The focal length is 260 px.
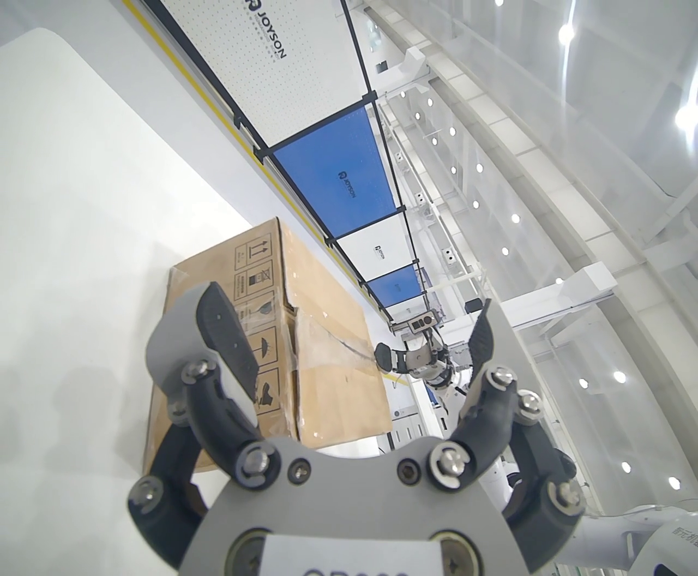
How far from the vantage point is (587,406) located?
5.08 meters

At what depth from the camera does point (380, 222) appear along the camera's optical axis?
3.38m

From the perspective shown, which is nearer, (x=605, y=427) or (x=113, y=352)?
(x=113, y=352)

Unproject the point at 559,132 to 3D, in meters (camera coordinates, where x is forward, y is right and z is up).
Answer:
(4.577, 3.777, 2.907)

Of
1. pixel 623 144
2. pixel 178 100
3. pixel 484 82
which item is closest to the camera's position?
pixel 178 100

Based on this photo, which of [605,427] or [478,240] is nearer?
[605,427]

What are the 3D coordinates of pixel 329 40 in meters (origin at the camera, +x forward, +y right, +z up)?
(1.711, -0.187, 1.715)

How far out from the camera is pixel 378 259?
4.01 metres

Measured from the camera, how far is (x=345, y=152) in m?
2.49

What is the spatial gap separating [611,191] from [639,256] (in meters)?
1.18

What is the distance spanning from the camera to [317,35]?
167.7 cm

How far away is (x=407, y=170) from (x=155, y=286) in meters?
7.40

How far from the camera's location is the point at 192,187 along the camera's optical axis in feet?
1.40

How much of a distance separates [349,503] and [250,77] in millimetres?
2493

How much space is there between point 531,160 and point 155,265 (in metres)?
6.55

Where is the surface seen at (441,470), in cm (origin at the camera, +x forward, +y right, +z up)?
(5.6, 1.9, -4.0)

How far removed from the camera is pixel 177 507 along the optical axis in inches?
2.49

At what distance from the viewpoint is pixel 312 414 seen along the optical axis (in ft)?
0.70

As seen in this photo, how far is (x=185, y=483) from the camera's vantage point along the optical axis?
0.07 meters

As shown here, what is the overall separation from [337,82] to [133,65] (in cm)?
132.1

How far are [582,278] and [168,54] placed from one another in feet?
19.06

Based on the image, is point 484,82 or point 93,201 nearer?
point 93,201

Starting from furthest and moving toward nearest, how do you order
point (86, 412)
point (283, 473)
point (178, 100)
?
1. point (178, 100)
2. point (86, 412)
3. point (283, 473)
